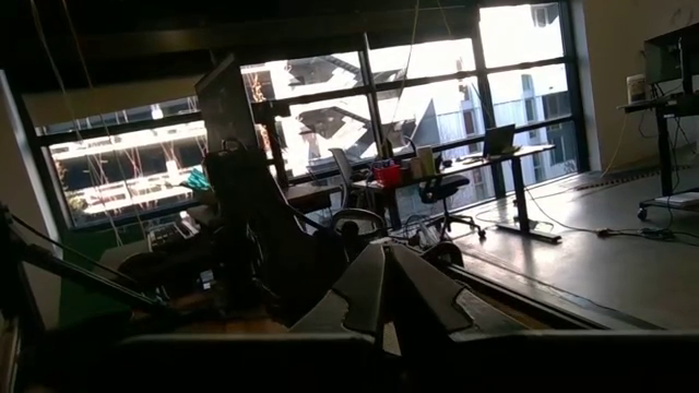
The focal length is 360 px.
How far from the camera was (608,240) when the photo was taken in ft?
8.970

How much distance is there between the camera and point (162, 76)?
3210 millimetres

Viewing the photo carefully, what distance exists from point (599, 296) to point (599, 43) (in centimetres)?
379.2

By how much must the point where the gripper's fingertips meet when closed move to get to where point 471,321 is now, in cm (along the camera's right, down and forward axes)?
(0.9, 0.3, -4.9)

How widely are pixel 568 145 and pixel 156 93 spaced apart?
16.257 feet

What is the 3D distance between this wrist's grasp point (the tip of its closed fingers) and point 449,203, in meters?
4.134

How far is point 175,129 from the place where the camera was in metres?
3.279

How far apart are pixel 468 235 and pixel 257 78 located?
2.624 m

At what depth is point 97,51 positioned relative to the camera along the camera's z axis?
2.999 m

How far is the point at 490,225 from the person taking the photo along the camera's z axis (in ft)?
11.835

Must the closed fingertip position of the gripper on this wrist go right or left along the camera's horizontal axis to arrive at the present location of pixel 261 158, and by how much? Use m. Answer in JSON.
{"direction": "left", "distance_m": 0.128}

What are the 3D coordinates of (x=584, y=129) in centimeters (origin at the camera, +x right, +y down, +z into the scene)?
(308.7, -92.0, 474.2)

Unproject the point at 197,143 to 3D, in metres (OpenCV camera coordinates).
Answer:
(-1.518, -0.511, 3.345)

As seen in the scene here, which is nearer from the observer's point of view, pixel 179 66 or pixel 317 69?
pixel 179 66

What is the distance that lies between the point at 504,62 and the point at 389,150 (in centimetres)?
191.6

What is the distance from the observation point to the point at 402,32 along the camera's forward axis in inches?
151.47

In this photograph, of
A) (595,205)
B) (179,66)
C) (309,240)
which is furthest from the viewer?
(595,205)

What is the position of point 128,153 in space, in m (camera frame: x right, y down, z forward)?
(-2.079, -0.400, 3.187)

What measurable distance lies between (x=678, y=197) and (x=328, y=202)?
11.069ft

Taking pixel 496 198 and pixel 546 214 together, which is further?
pixel 496 198

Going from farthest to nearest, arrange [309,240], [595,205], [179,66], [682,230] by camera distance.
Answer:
[595,205]
[179,66]
[682,230]
[309,240]

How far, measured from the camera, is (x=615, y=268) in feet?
7.536

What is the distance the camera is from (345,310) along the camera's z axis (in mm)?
65

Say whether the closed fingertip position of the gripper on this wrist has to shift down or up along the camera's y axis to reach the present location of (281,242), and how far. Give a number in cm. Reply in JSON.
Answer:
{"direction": "down", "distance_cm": 2.6}

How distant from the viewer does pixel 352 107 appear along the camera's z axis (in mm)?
3800

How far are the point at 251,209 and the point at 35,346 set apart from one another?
0.553m
